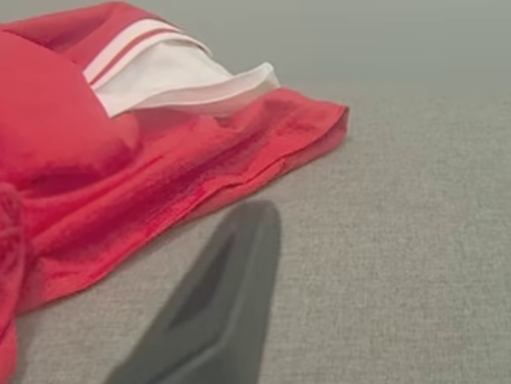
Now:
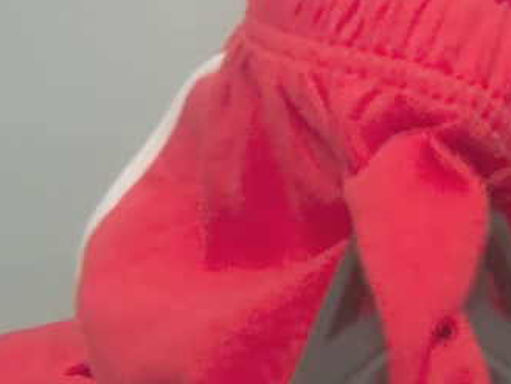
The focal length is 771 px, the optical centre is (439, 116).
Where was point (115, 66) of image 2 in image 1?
out of view
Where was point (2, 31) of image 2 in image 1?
out of view
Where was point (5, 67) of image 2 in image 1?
out of view
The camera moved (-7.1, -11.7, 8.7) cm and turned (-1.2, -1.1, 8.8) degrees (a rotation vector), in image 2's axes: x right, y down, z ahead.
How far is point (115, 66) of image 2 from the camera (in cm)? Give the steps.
Match in image 1: out of view, so can't triangulate
Estimated depth ≈ 60.2 cm
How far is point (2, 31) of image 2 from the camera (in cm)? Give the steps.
Match in image 1: out of view, so can't triangulate
Estimated depth ≈ 57.8 cm
